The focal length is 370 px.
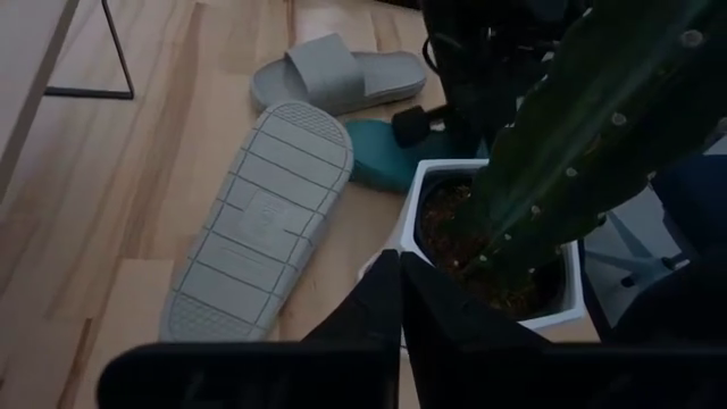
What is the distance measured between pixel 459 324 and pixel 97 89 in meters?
0.50

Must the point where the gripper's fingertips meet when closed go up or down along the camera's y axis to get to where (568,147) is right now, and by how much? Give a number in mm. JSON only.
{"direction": "up", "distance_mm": 46}

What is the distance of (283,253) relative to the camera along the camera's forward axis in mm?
301

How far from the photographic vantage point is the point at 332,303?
1.123ft

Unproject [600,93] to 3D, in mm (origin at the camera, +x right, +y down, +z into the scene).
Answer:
(94, -46, 146)

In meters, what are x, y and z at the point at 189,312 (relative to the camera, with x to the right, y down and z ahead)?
(-0.133, 0.080, 0.276)

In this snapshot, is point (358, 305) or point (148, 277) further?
point (148, 277)

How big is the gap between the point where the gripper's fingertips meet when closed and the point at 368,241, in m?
0.28

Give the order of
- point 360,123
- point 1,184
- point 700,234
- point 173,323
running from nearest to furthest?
1. point 1,184
2. point 173,323
3. point 360,123
4. point 700,234

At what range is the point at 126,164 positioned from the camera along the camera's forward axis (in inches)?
14.50

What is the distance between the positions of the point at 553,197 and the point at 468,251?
75 millimetres

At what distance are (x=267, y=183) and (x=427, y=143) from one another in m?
0.19

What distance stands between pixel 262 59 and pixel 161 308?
35.8 centimetres

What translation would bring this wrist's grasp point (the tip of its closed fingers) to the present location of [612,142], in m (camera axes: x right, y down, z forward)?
(0.092, -0.046, 0.041)

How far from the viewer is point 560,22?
30.1 centimetres

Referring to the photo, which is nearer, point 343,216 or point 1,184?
point 1,184

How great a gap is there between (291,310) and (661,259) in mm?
1643

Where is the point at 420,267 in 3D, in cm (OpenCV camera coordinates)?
(1.4, 1.5, 9.1)

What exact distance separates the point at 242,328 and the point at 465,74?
0.29 meters

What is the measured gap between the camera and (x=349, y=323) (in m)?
0.07

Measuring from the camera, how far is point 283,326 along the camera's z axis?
0.32 m

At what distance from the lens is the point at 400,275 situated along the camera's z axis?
87 mm

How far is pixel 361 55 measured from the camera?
51.2cm

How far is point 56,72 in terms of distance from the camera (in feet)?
1.34

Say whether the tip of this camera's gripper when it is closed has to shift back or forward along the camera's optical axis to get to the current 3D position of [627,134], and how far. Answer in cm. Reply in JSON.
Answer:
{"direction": "forward", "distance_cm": 3.7}

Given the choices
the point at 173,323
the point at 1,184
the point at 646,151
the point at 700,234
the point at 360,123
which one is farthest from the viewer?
the point at 700,234

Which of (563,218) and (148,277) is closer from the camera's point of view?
(563,218)
